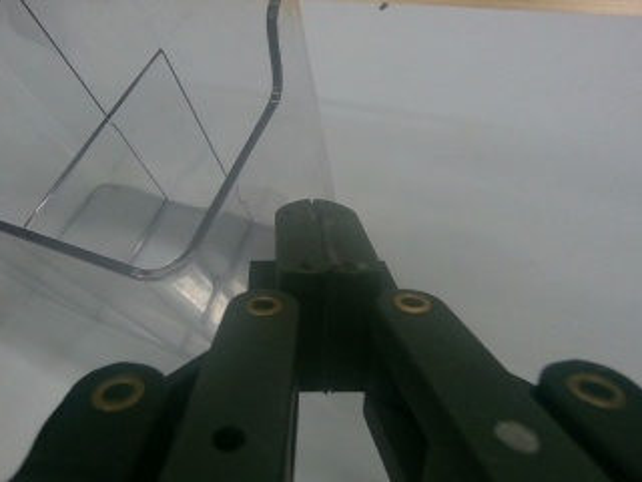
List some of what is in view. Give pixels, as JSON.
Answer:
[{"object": "wall", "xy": [157, 141]}]

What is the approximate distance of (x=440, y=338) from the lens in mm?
66

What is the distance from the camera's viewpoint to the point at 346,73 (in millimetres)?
216

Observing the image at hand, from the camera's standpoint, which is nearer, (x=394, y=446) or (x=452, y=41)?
(x=394, y=446)

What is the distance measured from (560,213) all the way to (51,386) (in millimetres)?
195

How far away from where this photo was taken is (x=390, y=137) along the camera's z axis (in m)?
0.191

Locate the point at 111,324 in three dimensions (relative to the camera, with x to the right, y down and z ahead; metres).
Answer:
(-0.081, 0.032, 0.162)

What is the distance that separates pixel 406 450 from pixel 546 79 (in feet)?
0.603

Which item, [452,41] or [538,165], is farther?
[452,41]

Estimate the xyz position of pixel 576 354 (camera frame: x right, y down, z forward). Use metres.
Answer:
(0.076, 0.034, 0.137)

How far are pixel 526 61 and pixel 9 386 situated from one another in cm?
25.4

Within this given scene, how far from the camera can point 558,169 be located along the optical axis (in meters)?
0.171

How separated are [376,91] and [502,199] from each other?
0.079 metres

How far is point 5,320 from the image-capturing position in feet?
0.556

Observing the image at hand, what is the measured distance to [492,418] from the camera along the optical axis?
51 millimetres

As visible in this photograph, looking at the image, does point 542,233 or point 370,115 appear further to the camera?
point 370,115

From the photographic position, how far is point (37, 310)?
0.558ft

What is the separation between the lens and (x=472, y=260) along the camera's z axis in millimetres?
157
